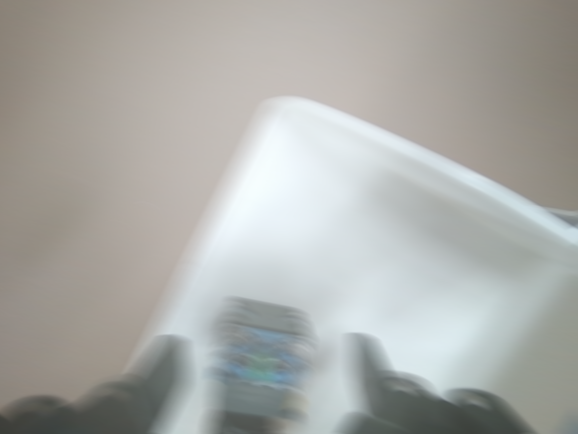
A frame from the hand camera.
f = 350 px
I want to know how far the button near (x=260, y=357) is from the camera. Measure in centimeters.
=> 15.5 centimetres
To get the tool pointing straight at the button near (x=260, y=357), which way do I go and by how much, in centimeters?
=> left 0.3 centimetres; down 0.1 centimetres
